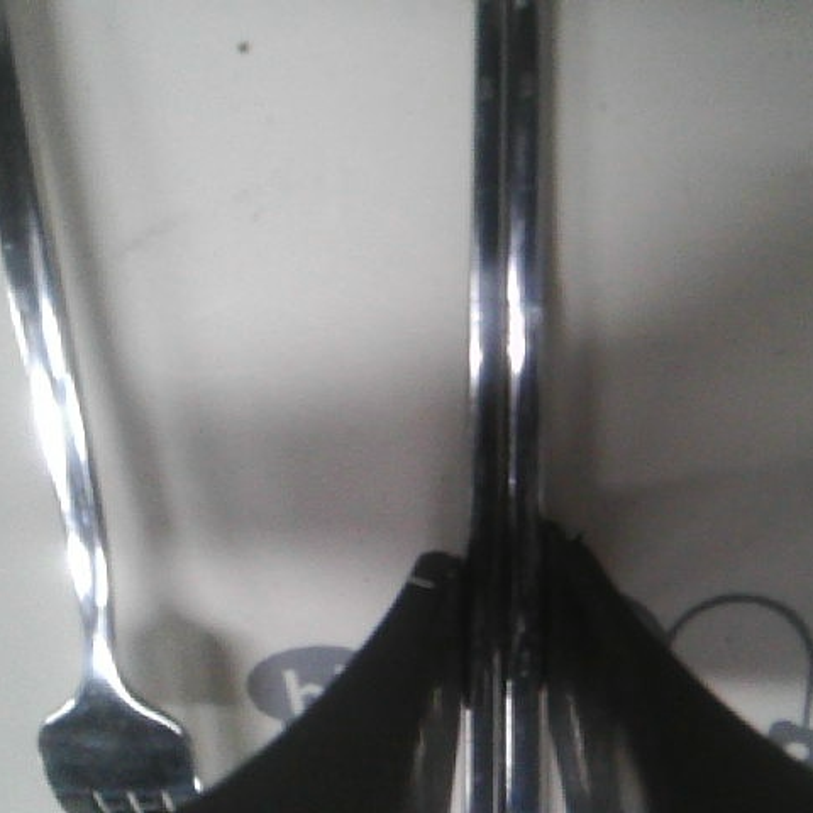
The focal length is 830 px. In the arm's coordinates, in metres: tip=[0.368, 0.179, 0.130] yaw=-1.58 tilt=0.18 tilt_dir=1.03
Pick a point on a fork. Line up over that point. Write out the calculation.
Fork: pixel (116, 754)
Spot straight below the gripper: (515, 611)
Offset right in the image ≈ -0.059 m
Offset up in the image ≈ -0.022 m
Image right, in the arm's axes = (cos(yaw), sin(yaw)) = (cos(-1.58), sin(-1.58)) = (-0.009, -1.000)
Image up, in the arm's axes = (-sin(yaw), cos(yaw)) = (1.000, -0.009)
Move = offset right * image right + offset up * image up = -0.059 * (-0.009, -1.000) + (-0.022) * (1.000, -0.009) = (-0.021, 0.059) m
Target = tip + move = (0.368, 0.179) + (-0.021, 0.059) = (0.347, 0.238) m
Length of the move = sqrt((-0.021)^2 + 0.059^2) = 0.063 m
Lined up before the move (within 0.02 m)? 0.063 >= 0.02, so no
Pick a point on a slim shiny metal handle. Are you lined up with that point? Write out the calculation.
Slim shiny metal handle: pixel (36, 300)
Spot straight below the gripper: (515, 611)
Offset right in the image ≈ -0.066 m
Offset up in the image ≈ 0.044 m
Image right, in the arm's axes = (cos(yaw), sin(yaw)) = (cos(-1.58), sin(-1.58)) = (-0.009, -1.000)
Image up, in the arm's axes = (-sin(yaw), cos(yaw)) = (1.000, -0.009)
Move = offset right * image right + offset up * image up = -0.066 * (-0.009, -1.000) + 0.044 * (1.000, -0.009) = (0.045, 0.066) m
Target = tip + move = (0.368, 0.179) + (0.045, 0.066) = (0.413, 0.245) m
Length of the move = sqrt(0.045^2 + 0.066^2) = 0.080 m
Lined up (within 0.02 m)? 0.080 >= 0.02, so no
